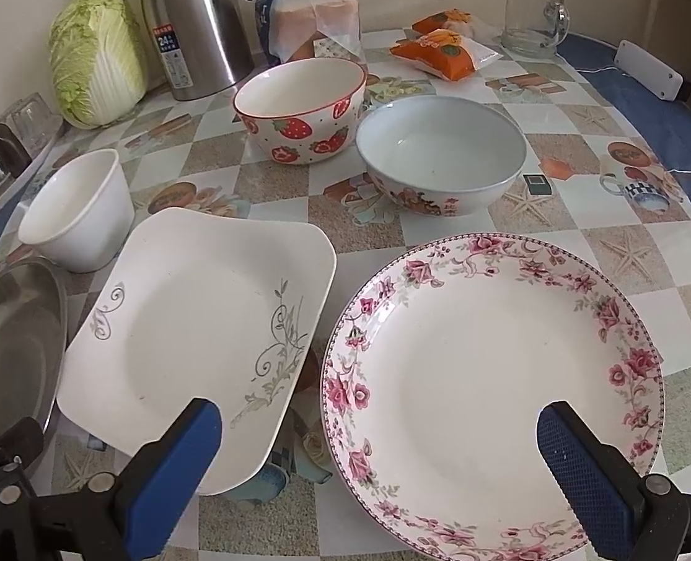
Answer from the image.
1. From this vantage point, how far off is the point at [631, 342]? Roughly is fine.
About 17cm.
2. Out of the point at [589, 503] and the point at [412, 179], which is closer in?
The point at [589, 503].
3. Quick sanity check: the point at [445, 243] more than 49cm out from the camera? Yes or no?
No.
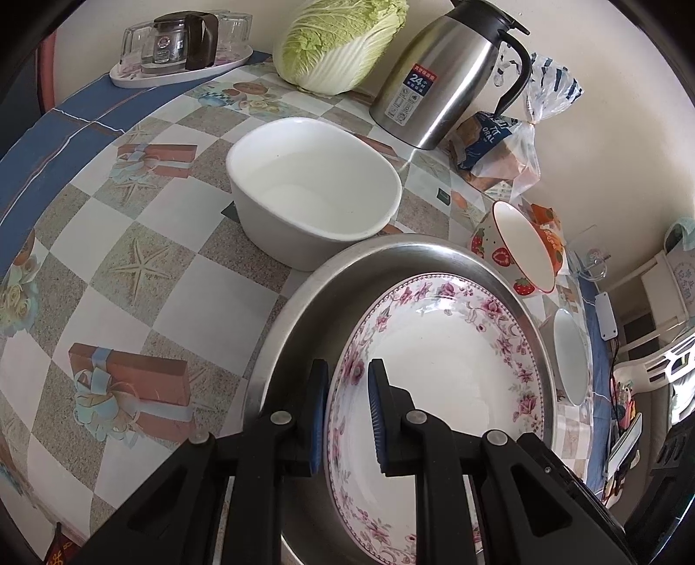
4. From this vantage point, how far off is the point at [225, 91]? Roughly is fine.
About 25cm.
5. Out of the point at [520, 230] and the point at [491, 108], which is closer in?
The point at [520, 230].
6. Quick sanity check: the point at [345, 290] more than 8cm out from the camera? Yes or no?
Yes.
